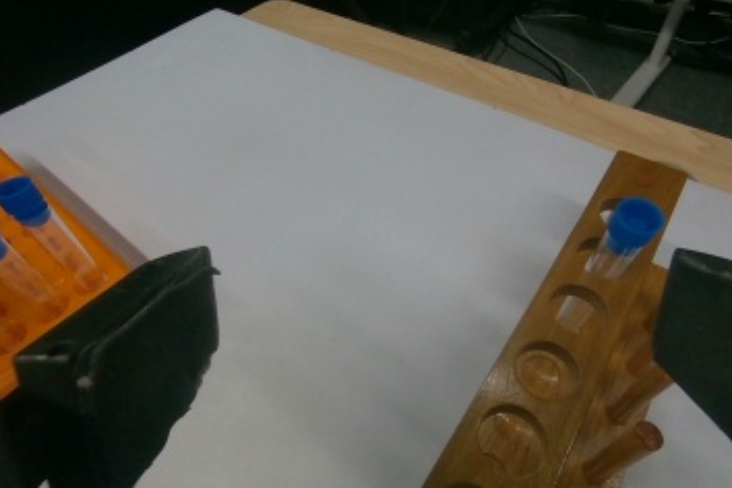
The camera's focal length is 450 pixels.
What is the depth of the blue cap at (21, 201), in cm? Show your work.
Actual span ≈ 1.6 cm
Opposite edges: (9, 214), (36, 188)
Span in the image = √((36 − 9)² + (214 − 188)²) = 37 px
Depth = focal length × actual span / span in the image = 450 × 1.6 / 37 = 19.5 cm
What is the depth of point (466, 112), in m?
0.41
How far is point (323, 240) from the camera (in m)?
0.32
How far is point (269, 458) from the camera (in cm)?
22.9
